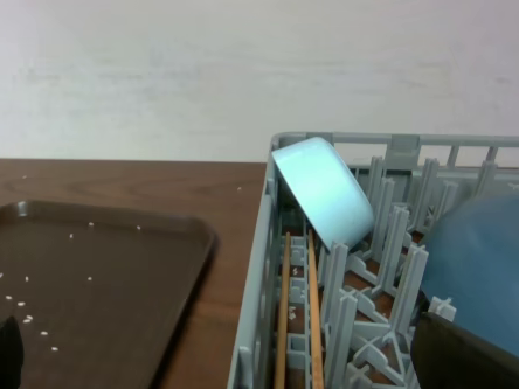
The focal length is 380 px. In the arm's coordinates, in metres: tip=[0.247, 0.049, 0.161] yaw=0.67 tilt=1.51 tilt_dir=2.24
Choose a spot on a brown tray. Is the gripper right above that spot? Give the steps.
Brown tray: at (118, 304)
Going straight down, the gripper lands: below the image
Gap right in the image ≈ -0.105 m
Gap up in the image ≈ 0.198 m
Image right, in the arm's axes = (cos(yaw), sin(yaw)) = (cos(0.67), sin(0.67)) = (0.784, 0.621)
Image up, in the arm's axes = (-sin(yaw), cos(yaw)) = (-0.621, 0.784)
Move = gap right · image right + gap up · image up = -0.105 · (0.784, 0.621) + 0.198 · (-0.621, 0.784) = (-0.205, 0.090) m
Target = tip + move = (0.247, 0.049) + (-0.205, 0.090) = (0.042, 0.139) m
Length of the move = √((-0.205)² + 0.090²) = 0.224 m
Lined up (within 0.02 m)? 0.224 ≥ 0.02, so no
